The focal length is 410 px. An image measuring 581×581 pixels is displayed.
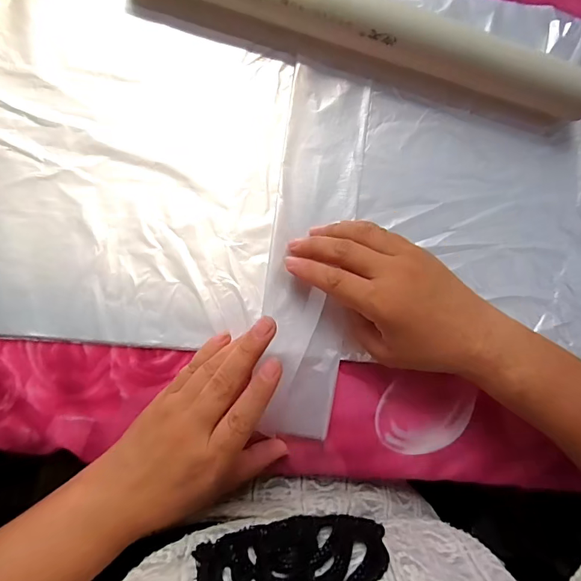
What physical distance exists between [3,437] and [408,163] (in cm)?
34.5

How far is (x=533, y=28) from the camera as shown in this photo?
1.020 ft

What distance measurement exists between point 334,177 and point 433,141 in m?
0.09

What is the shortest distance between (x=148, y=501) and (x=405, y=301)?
189mm

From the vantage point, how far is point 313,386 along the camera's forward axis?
0.996 feet

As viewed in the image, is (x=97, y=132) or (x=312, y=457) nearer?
(x=97, y=132)

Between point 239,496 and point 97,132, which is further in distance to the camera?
point 239,496

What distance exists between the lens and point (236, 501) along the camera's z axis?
0.32m

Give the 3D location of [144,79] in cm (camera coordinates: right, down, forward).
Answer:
(-10.3, -15.1, 28.4)

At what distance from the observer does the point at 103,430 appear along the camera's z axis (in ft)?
0.98

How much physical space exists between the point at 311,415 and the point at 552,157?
0.29m

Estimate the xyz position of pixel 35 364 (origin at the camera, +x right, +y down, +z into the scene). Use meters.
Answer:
(-0.169, 0.048, 0.290)

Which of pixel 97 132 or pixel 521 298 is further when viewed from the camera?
pixel 521 298

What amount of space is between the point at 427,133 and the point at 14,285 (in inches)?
12.42

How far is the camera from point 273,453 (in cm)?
30.4

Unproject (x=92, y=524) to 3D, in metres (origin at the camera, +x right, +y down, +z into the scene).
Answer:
(-0.110, 0.131, 0.253)

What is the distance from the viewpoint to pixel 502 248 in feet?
1.05

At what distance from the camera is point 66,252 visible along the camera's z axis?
11.18 inches

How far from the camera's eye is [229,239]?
29.7 cm

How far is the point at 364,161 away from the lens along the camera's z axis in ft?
1.00
